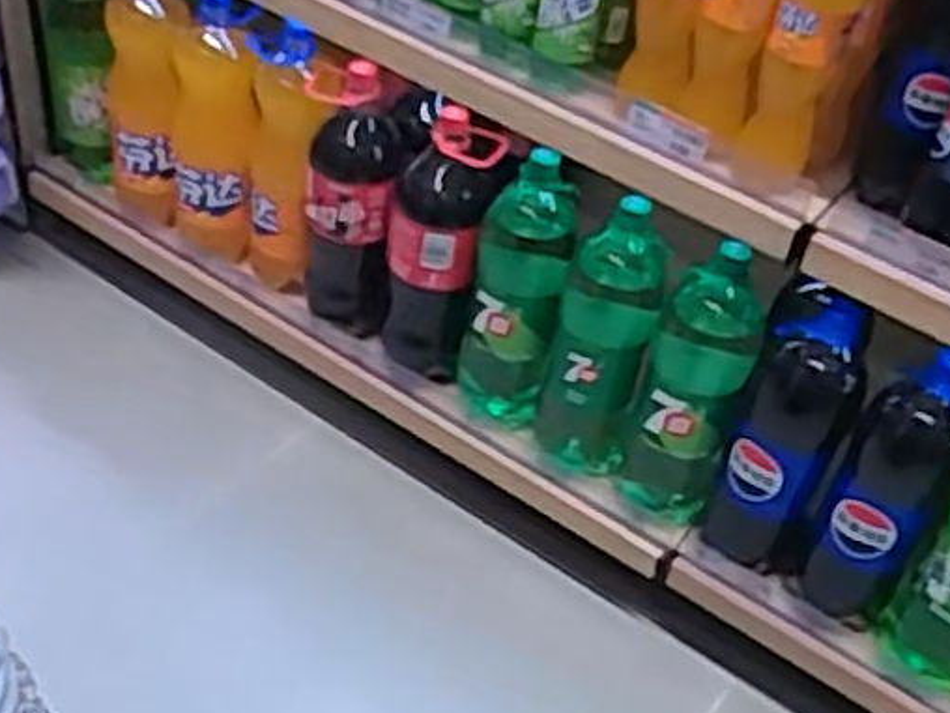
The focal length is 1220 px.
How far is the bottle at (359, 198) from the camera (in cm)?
138.5
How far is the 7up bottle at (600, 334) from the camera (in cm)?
128.2
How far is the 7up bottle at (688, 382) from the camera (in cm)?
124.5
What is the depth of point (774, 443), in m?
1.133
